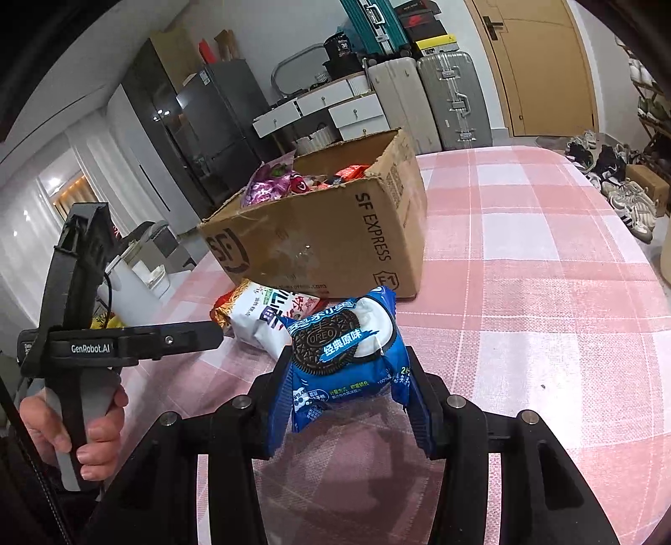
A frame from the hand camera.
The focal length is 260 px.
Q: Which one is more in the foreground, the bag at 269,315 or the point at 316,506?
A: point at 316,506
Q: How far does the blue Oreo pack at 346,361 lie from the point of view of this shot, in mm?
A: 103
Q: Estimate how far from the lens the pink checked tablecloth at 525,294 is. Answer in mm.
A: 169
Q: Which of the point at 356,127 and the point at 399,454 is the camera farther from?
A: point at 356,127
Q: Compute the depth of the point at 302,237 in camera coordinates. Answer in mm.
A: 207
